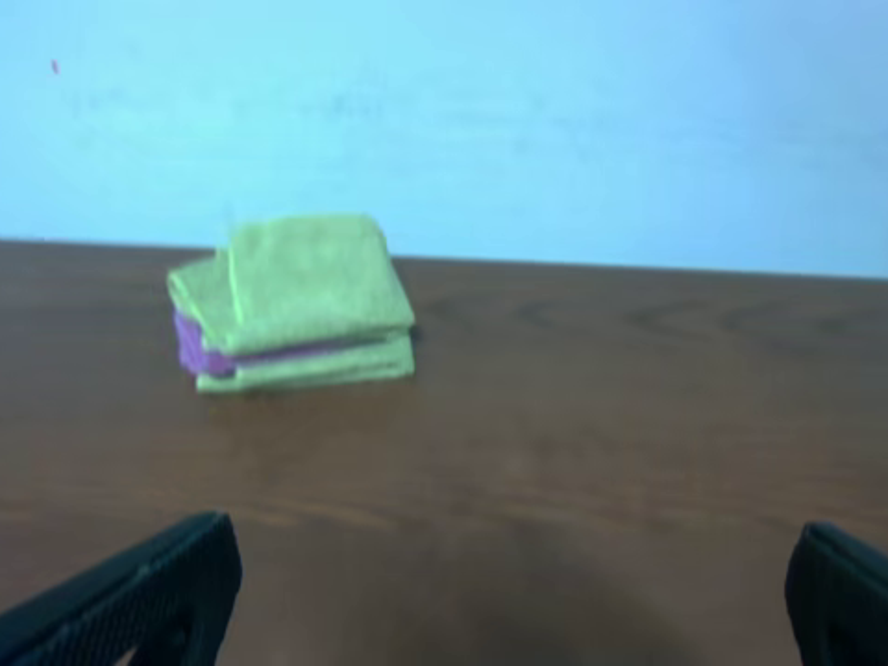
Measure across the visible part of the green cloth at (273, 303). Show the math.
Real size: about 16.8 cm
Endpoints: (186, 312), (403, 291)
Size in pixels = sqrt((403 - 186)^2 + (312 - 291)^2) = 218 px
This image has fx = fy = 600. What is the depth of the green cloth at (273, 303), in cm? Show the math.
Depth = focal length * real size / size in pixels = 600 * 16.8 / 218 = 46.2 cm
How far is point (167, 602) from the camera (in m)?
0.08
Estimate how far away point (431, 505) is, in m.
0.39
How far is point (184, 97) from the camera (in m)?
0.60
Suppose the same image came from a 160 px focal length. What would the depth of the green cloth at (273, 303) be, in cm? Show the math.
Depth = focal length * real size / size in pixels = 160 * 16.8 / 218 = 12.3 cm
